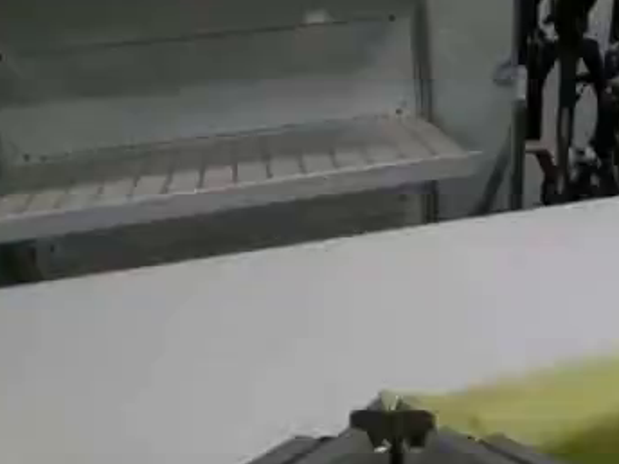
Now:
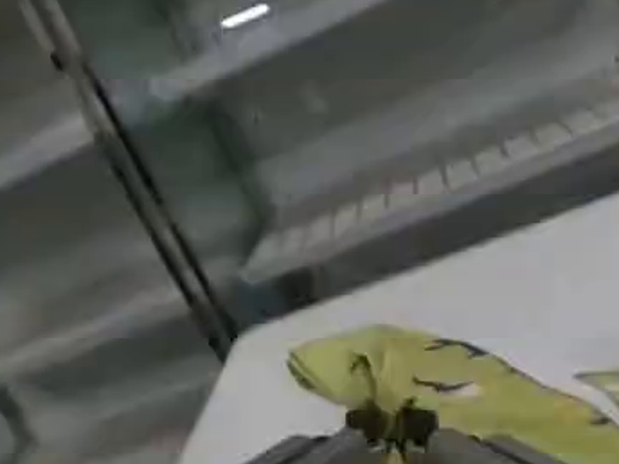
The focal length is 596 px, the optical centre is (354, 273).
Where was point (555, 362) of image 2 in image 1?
[199, 420]
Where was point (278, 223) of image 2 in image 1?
[0, 183]
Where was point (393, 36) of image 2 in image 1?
[184, 16]
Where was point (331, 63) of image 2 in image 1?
[108, 22]
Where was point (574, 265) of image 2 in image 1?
[271, 306]
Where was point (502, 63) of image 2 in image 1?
[293, 81]
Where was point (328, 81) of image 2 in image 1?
[100, 40]
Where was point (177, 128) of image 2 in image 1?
out of view
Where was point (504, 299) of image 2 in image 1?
[182, 330]
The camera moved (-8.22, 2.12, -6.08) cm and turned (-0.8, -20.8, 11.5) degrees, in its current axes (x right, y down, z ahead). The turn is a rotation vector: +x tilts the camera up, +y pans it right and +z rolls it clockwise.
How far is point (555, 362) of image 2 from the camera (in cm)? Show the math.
Match in image 1: (199, 420)
Lens distortion: small
Corrected for the turn = (199, 420) rotated by (0.8, 20.8, -11.5) degrees = (449, 414)
Shift in x = 449 - 555 = -106 px
Pixels from centre = 449 - 354 = 95 px
Depth = (focal length * move right - pixels from centre * move ahead) / shift = (596 * (-8.22) - 95 * (-6.08)) / (-106) = (-4899.12 - (-577.6)) / (-106) = -4321.52 / (-106) = 40.8 cm
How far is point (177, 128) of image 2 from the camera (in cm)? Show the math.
Match in image 1: out of view, so can't triangulate
Estimated depth: about 115.6 cm
